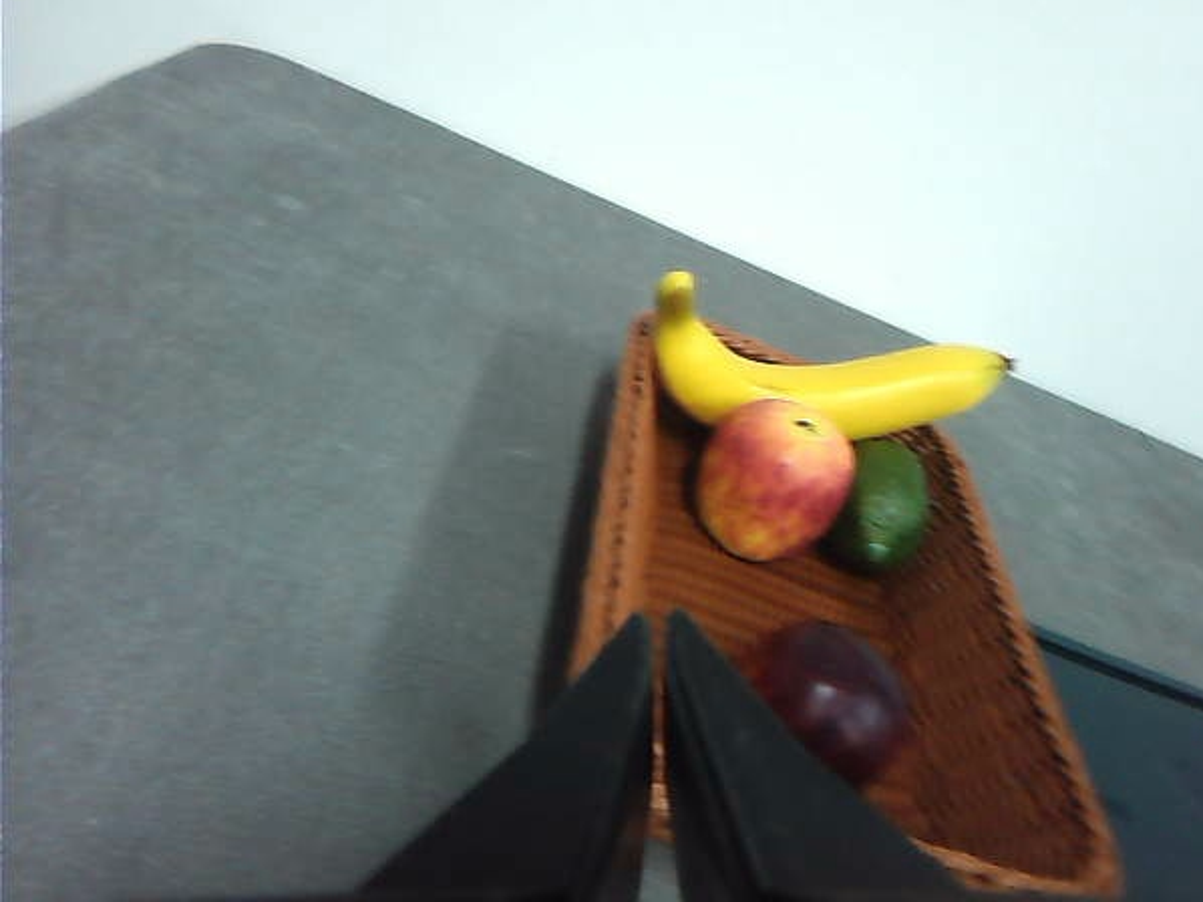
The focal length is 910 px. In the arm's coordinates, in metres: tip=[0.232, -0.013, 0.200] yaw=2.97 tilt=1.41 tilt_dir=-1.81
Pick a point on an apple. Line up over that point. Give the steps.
Apple: at (775, 468)
Going straight down, the gripper lands: below the image
Error right in the image ≈ 0.098 m
Error up in the image ≈ 0.240 m
Image right, in the arm's axes = (cos(yaw), sin(yaw)) = (cos(2.97), sin(2.97)) = (-0.985, 0.171)
Image up, in the arm's axes = (-sin(yaw), cos(yaw)) = (-0.171, -0.985)
Move = error right × image right + error up × image up = 0.098 × (-0.985, 0.171) + 0.240 × (-0.171, -0.985) = (-0.138, -0.220) m
New position = tip + move = (0.232, -0.013) + (-0.138, -0.220) = (0.094, -0.233) m
Distance to move = √((-0.138)² + (-0.220)²) = 0.260 m
Lined up already (within 0.02 m)? 0.260 ≥ 0.02, so no
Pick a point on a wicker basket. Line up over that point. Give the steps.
Wicker basket: at (990, 790)
Going straight down, the gripper lands: below the image
Error right in the image ≈ 0.198 m
Error up in the image ≈ 0.137 m
Image right, in the arm's axes = (cos(yaw), sin(yaw)) = (cos(2.97), sin(2.97)) = (-0.985, 0.171)
Image up, in the arm's axes = (-sin(yaw), cos(yaw)) = (-0.171, -0.985)
Move = error right × image right + error up × image up = 0.198 × (-0.985, 0.171) + 0.137 × (-0.171, -0.985) = (-0.218, -0.101) m
New position = tip + move = (0.232, -0.013) + (-0.218, -0.101) = (0.014, -0.114) m
Distance to move = √((-0.218)² + (-0.101)²) = 0.240 m
Lined up already (within 0.02 m)? 0.240 ≥ 0.02, so no
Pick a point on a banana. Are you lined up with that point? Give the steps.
Banana: at (914, 387)
Going straight down, the gripper lands: below the image
Error right in the image ≈ 0.174 m
Error up in the image ≈ 0.319 m
Image right, in the arm's axes = (cos(yaw), sin(yaw)) = (cos(2.97), sin(2.97)) = (-0.985, 0.171)
Image up, in the arm's axes = (-sin(yaw), cos(yaw)) = (-0.171, -0.985)
Move = error right × image right + error up × image up = 0.174 × (-0.985, 0.171) + 0.319 × (-0.171, -0.985) = (-0.226, -0.284) m
New position = tip + move = (0.232, -0.013) + (-0.226, -0.284) = (0.006, -0.297) m
Distance to move = √((-0.226)² + (-0.284)²) = 0.363 m
Lined up (within 0.02 m)? 0.363 ≥ 0.02, so no
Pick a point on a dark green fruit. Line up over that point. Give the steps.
Dark green fruit: at (878, 530)
Going straight down, the gripper lands: below the image
Error right in the image ≈ 0.164 m
Error up in the image ≈ 0.254 m
Image right, in the arm's axes = (cos(yaw), sin(yaw)) = (cos(2.97), sin(2.97)) = (-0.985, 0.171)
Image up, in the arm's axes = (-sin(yaw), cos(yaw)) = (-0.171, -0.985)
Move = error right × image right + error up × image up = 0.164 × (-0.985, 0.171) + 0.254 × (-0.171, -0.985) = (-0.205, -0.222) m
New position = tip + move = (0.232, -0.013) + (-0.205, -0.222) = (0.027, -0.235) m
Distance to move = √((-0.205)² + (-0.222)²) = 0.302 m
Lined up already (within 0.02 m)? 0.302 ≥ 0.02, so no
